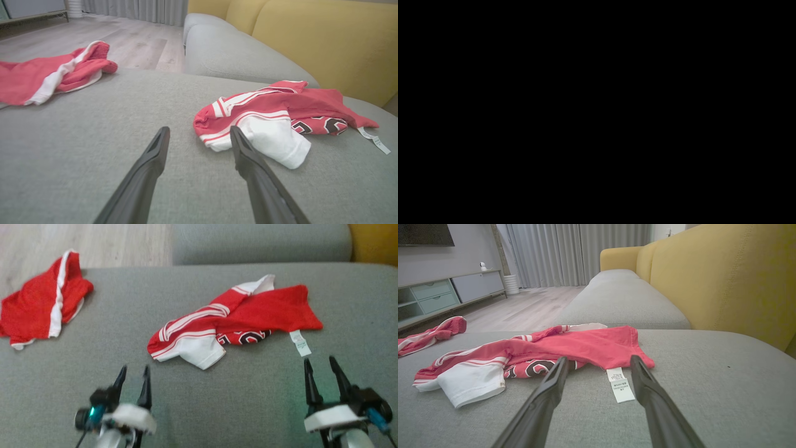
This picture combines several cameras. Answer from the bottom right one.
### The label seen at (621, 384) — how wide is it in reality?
Approximately 1.1 inches.

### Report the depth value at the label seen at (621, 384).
It's about 8.8 inches away.

